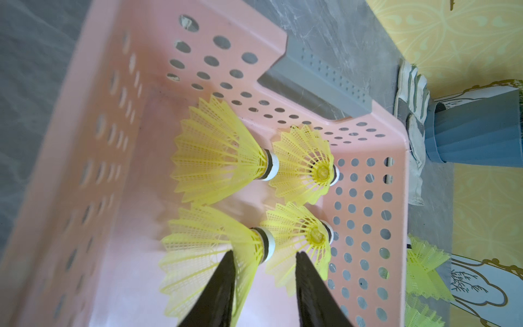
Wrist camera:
is a 0.03 metres opening between the fingers wide enough for the neon yellow plastic shuttlecock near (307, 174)? (yes/no) No.
Which side of the image would the neon yellow plastic shuttlecock move toward on its way to the pink perforated plastic storage box near (80, 273), the left or the right? left
If someone dragged the neon yellow plastic shuttlecock to the pink perforated plastic storage box near (80, 273), would that drag bring the object closer to the camera or farther from it? closer
With the neon yellow plastic shuttlecock as the fixed target, is the pink perforated plastic storage box near (80, 273) moved down or up in the image? up
